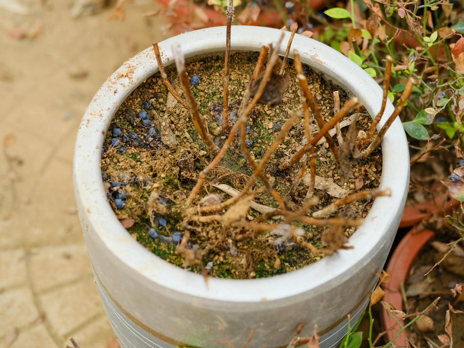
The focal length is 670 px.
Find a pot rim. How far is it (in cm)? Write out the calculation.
Location: (237, 288)
Endpoints: (75, 159), (406, 183)
Size in the image = √((406 - 75)² + (183 - 159)²) = 332 px
Real size ≈ 31.2 cm
Distance from the camera = focal length · real size / size in the image = 670 · 31.2 / 332 = 63.0 cm
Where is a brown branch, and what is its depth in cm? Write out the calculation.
Location: (237, 124)
Endpoints: (188, 204), (283, 33)
Size in the image = √((283 - 188)² + (204 - 33)²) = 196 px
Real size ≈ 17.8 cm
Distance from the camera = focal length · real size / size in the image = 670 · 17.8 / 196 = 60.8 cm
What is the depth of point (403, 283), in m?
0.913
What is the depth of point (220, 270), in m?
0.657
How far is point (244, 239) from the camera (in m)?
0.679
